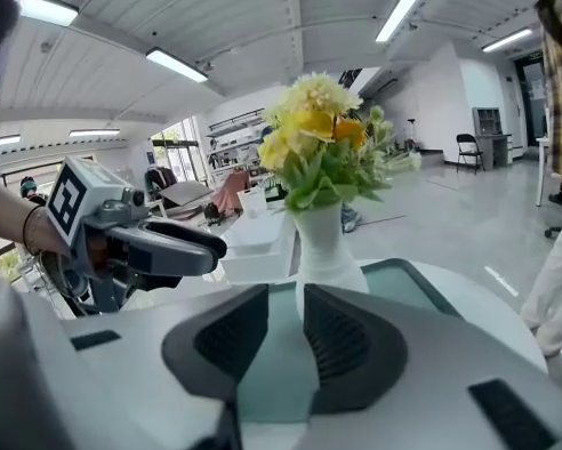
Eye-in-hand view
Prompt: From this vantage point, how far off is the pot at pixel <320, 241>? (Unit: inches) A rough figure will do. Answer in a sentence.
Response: From the viewpoint of this photo, the pot at pixel <320, 241> is 7 in away.

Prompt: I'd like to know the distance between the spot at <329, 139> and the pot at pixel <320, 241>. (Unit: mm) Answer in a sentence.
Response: The distance separating the spot at <329, 139> and the pot at pixel <320, 241> is roughly 102 mm.

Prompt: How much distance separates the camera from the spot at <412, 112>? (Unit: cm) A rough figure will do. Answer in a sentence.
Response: The distance between the lens and the spot at <412, 112> is 361 cm.

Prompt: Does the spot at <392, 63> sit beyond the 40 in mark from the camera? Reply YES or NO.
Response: YES.

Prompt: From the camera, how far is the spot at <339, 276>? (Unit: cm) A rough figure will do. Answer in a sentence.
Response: The spot at <339, 276> lies at roughly 19 cm from the camera.

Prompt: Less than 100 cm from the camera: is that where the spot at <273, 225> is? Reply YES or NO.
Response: NO.

